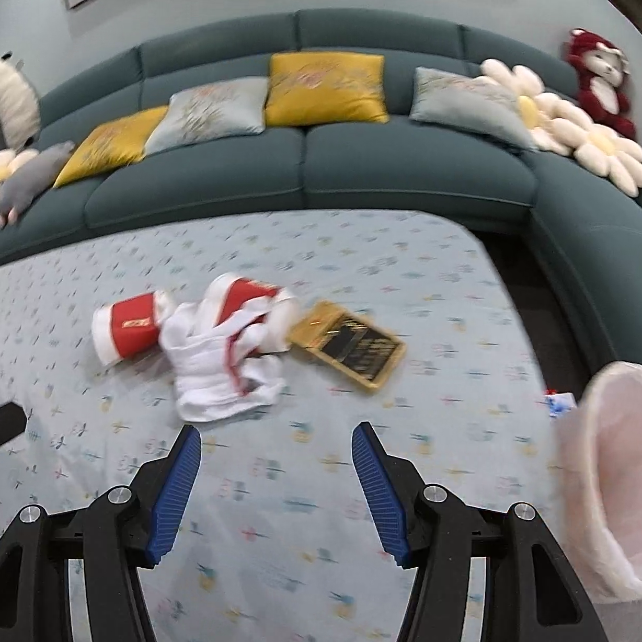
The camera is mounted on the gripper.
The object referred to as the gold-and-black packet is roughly 94 mm long.
